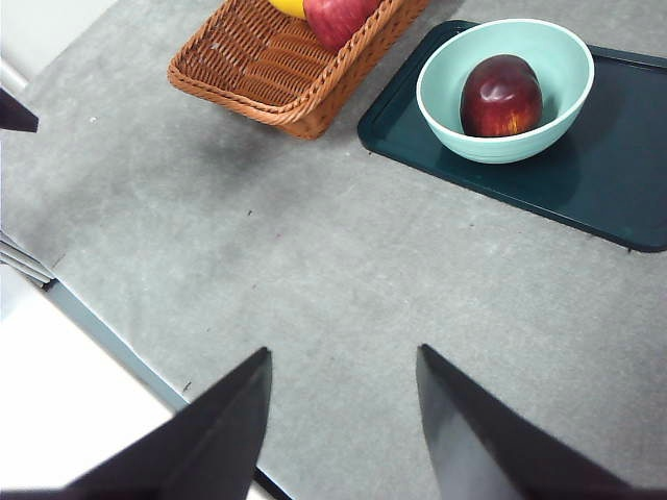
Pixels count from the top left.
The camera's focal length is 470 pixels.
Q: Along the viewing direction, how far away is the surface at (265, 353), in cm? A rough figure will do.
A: 12 cm.
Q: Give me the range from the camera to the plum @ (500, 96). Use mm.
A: 328 mm.
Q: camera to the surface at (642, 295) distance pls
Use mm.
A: 295 mm.
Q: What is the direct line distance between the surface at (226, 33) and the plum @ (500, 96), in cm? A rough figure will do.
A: 31 cm.
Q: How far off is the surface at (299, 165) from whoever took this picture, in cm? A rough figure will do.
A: 44 cm.
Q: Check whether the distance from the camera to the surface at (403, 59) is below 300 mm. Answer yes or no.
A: No.
